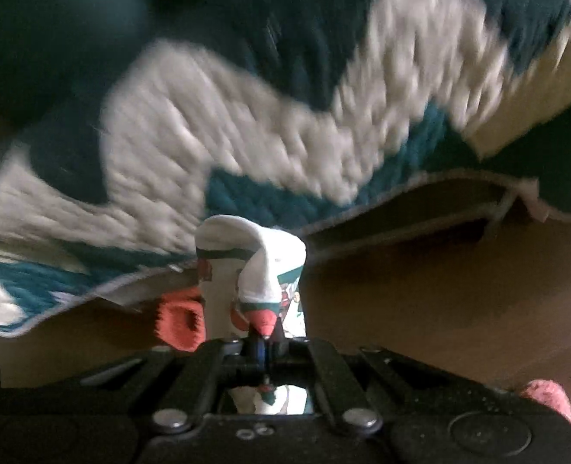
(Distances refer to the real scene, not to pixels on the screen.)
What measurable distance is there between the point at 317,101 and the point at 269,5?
0.245 feet

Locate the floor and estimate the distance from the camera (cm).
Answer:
(446, 292), 41.3 cm

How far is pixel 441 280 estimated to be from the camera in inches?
16.62

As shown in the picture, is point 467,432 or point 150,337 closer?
point 467,432

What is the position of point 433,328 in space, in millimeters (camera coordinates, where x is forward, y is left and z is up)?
(398, -207, -131)

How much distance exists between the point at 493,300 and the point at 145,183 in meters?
0.45

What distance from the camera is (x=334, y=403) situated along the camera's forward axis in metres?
0.06

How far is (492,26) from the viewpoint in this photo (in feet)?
0.43

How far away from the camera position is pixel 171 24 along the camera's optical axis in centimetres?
19.2

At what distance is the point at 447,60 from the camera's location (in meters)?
0.15

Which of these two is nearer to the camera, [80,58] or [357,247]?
[80,58]

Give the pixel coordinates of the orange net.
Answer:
(178,323)

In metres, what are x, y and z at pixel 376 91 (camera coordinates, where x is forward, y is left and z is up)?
(0.163, -0.052, 0.079)

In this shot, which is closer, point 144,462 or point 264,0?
point 144,462

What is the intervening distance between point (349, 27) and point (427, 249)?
37.9 centimetres

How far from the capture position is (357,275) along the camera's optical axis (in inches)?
18.26

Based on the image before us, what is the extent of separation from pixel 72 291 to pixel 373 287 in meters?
0.41

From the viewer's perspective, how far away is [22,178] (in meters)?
0.18

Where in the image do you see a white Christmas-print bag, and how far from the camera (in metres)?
(264, 275), 0.122 metres

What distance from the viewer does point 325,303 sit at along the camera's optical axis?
0.46 m
